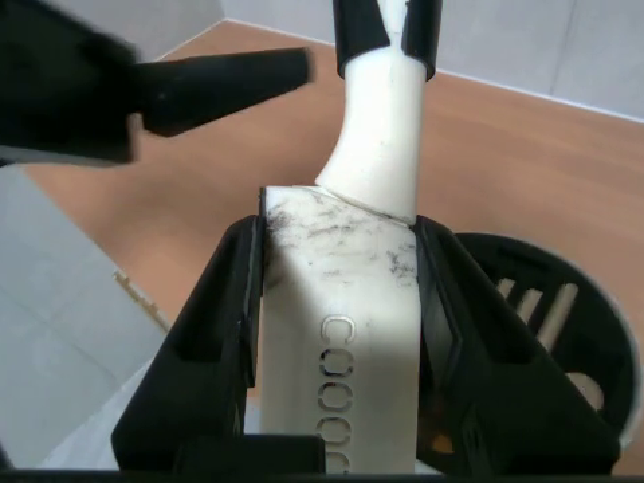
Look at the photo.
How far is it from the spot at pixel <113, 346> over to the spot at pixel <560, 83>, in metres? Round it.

1.27 m

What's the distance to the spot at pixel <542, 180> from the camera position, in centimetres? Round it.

58 cm

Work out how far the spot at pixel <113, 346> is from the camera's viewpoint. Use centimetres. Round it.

127 cm

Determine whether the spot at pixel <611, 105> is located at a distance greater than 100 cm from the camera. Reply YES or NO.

NO

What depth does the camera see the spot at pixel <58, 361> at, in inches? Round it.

45 in

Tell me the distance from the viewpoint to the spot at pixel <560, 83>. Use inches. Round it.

24 in

